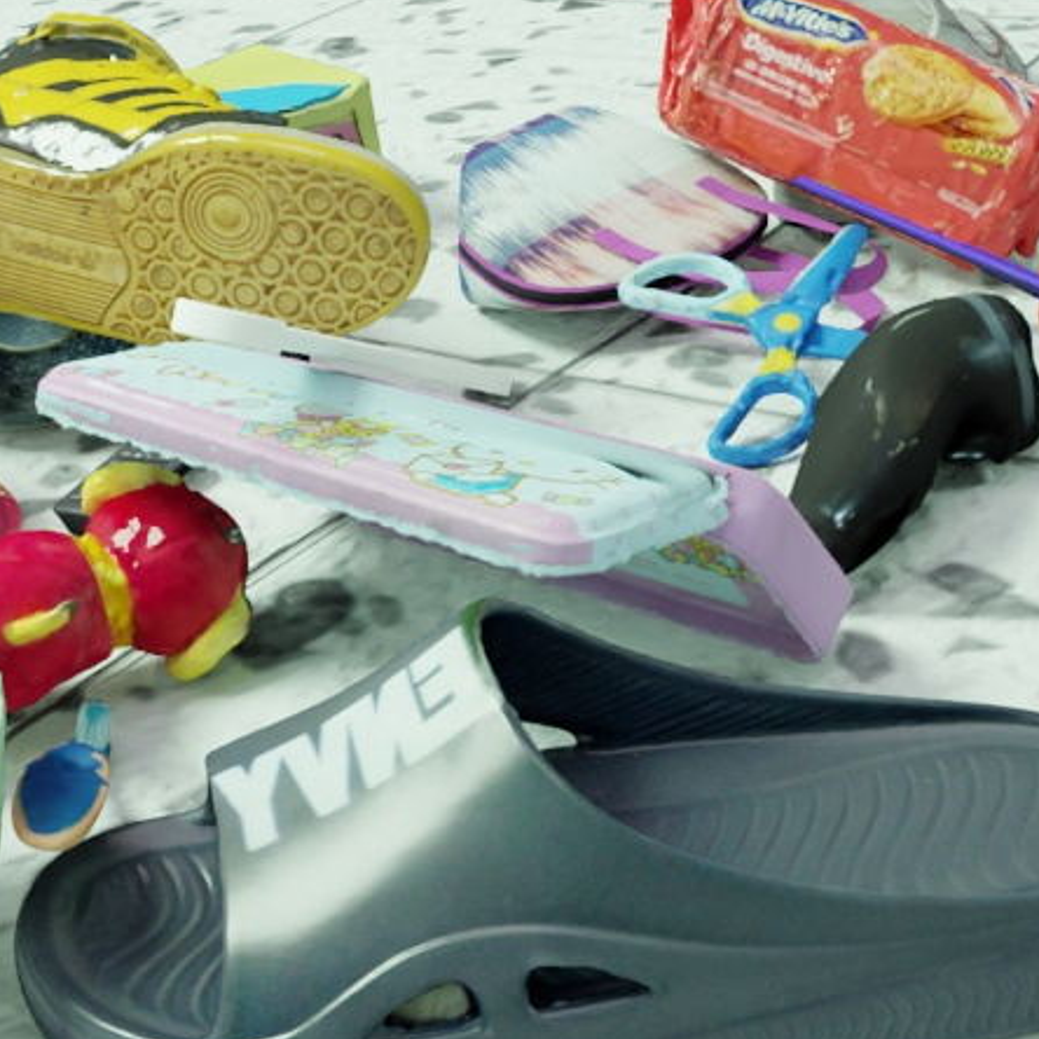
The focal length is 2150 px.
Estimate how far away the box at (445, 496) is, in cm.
61.4
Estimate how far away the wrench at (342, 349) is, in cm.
67.9
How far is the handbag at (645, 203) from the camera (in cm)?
84.3
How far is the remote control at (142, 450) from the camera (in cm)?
78.6
